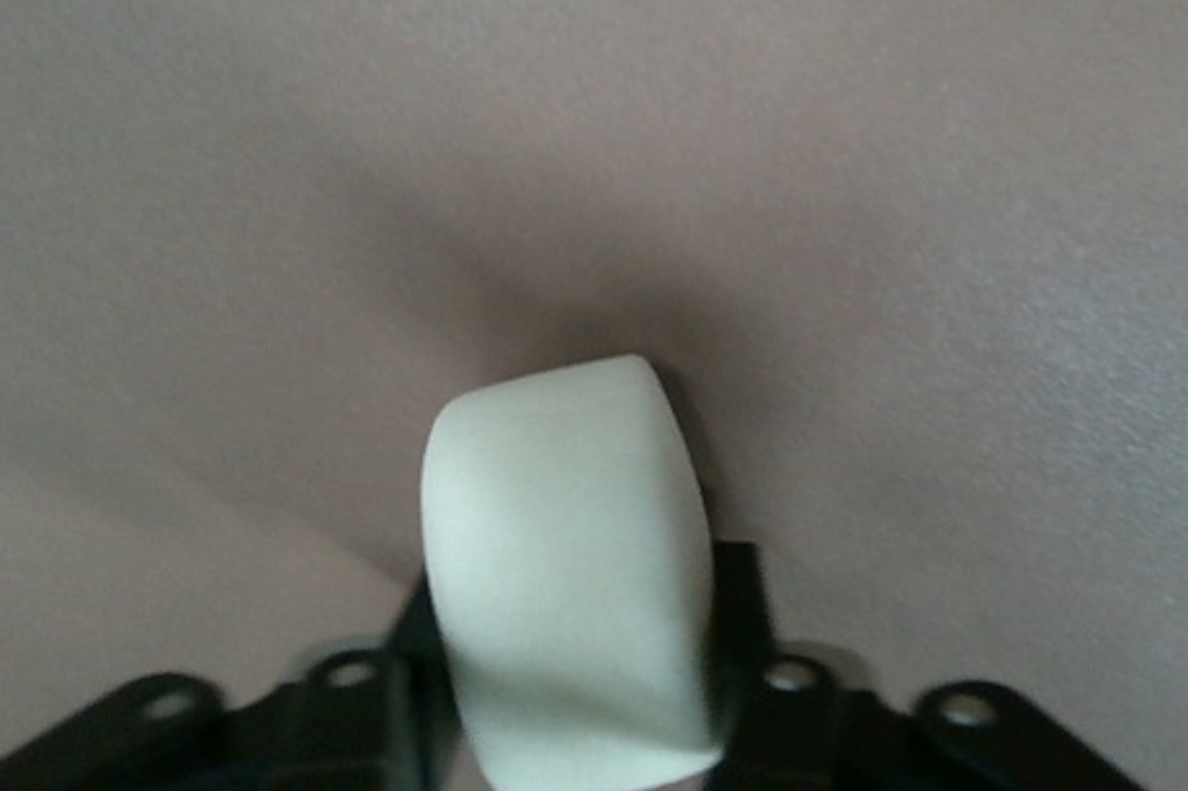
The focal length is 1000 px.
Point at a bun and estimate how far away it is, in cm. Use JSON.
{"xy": [568, 588], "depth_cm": 12.5}
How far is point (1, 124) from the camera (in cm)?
14.9
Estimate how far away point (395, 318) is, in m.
0.154
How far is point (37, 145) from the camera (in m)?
0.149
